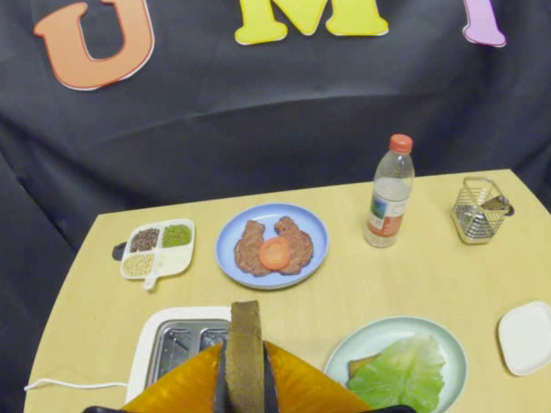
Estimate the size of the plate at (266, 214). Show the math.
Physical size ≈ 20.4 cm
Edge pixels: (216, 246), (327, 246)
Apparent size = 327 - 216 = 111 px
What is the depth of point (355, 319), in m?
0.404
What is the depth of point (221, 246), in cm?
53.4
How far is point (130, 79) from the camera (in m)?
0.562
